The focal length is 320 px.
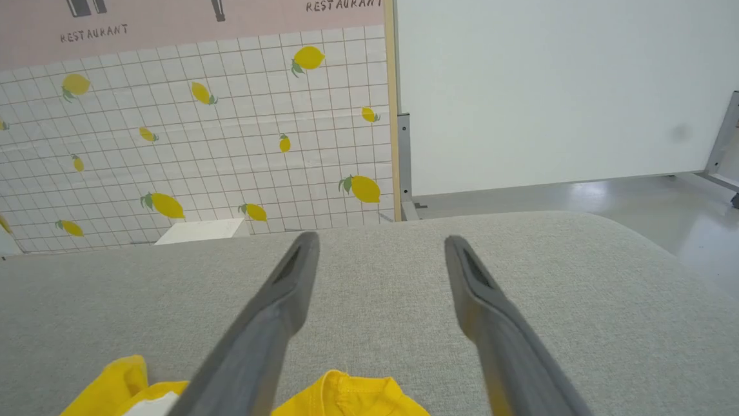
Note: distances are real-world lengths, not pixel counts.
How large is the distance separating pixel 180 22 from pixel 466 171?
89.5 centimetres

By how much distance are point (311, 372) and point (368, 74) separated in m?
0.702

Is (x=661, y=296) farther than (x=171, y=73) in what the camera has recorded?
No

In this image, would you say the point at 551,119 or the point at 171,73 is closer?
the point at 171,73

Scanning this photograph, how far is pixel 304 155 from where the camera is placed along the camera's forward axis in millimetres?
865

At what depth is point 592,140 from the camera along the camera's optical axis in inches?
41.12

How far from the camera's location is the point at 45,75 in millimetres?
750

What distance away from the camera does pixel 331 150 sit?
0.860 m

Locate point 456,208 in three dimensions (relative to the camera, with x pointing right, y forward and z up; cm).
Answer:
(31.2, 114.4, 0.0)

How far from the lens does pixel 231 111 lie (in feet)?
2.655

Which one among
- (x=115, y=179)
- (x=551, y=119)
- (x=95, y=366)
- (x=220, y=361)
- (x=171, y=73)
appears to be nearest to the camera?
(x=220, y=361)

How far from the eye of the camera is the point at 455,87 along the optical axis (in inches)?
37.82

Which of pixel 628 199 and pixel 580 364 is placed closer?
pixel 580 364

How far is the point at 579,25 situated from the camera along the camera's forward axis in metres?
0.888

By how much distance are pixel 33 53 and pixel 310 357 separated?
40.42 inches

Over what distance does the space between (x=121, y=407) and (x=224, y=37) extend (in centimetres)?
76.7

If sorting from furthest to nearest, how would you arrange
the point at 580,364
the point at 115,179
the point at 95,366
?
the point at 115,179 > the point at 95,366 > the point at 580,364

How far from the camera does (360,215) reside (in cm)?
95.1

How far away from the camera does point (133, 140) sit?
32.87 inches

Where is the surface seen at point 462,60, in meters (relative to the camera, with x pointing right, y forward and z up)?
(0.269, 0.927, 0.427)

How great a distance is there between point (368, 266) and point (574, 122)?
1.000m

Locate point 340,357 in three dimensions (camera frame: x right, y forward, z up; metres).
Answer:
(-0.022, 0.241, -0.114)

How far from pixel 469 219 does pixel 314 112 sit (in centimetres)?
53.5
